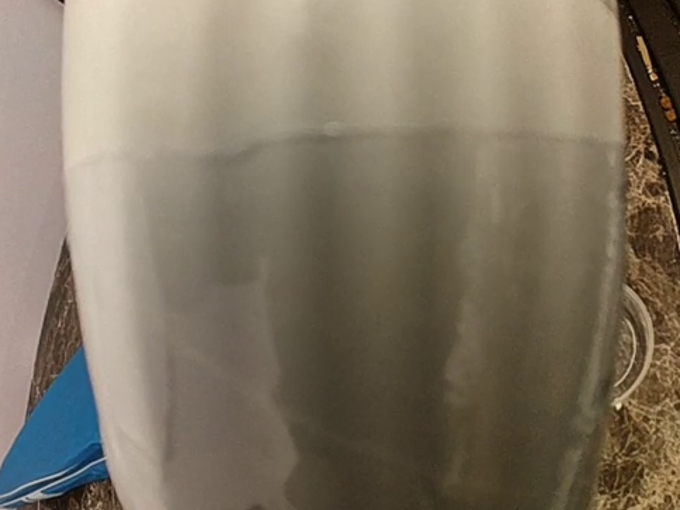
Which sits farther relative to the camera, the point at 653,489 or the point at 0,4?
the point at 0,4

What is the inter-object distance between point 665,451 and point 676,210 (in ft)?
0.39

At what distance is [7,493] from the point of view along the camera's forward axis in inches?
15.26

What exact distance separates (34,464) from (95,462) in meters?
0.11

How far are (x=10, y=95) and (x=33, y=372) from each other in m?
0.42

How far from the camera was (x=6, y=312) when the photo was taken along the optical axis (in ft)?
1.86

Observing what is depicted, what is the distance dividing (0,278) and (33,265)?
2.25 inches

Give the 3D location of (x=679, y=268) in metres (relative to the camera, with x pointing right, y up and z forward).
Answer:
(0.161, -0.005, 0.191)

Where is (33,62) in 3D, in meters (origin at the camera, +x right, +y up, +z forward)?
(-0.509, 0.319, 0.647)

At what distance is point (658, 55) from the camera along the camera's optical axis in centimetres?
23.2

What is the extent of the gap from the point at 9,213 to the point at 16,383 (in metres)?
0.24

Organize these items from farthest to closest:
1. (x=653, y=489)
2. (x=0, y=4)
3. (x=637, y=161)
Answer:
(x=0, y=4), (x=637, y=161), (x=653, y=489)

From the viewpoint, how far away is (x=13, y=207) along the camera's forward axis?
1.973ft

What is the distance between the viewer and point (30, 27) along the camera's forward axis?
64.4 cm

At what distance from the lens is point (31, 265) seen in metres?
0.61

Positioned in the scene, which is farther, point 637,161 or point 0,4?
point 0,4

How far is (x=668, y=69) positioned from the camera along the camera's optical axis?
0.739ft

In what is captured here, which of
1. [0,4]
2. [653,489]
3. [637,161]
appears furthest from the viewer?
[0,4]

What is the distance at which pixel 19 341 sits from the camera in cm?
57.5

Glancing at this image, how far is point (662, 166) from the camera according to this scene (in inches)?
8.33

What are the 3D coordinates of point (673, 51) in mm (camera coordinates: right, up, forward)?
(200, 125, 226)

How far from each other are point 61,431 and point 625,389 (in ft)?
1.46
